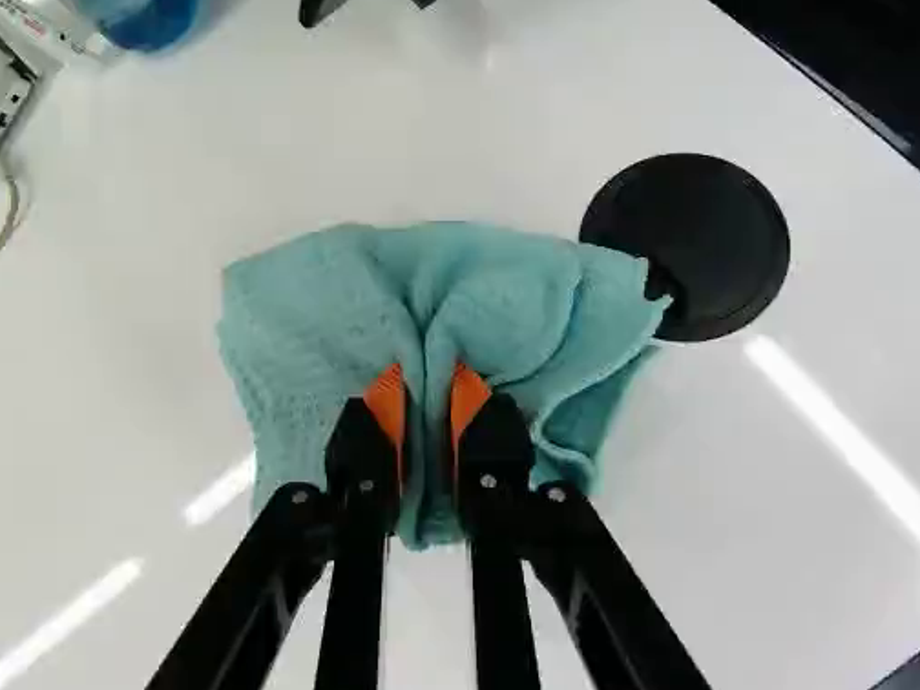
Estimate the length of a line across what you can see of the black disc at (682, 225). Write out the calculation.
Actual span ≈ 8.7 cm
Opposite edges: (634, 165), (755, 316)
Apparent span = √((755 - 634)² + (316 - 165)²) = 193 px
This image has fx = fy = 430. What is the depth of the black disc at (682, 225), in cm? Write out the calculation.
Distance from the camera = focal length · actual span / apparent span = 430 · 8.7 / 193 = 19.4 cm
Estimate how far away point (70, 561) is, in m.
0.250
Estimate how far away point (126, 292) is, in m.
0.265
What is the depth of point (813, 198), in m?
0.190
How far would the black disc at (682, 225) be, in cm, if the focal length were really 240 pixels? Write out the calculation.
Distance from the camera = focal length · actual span / apparent span = 240 · 8.7 / 193 = 10.8 cm
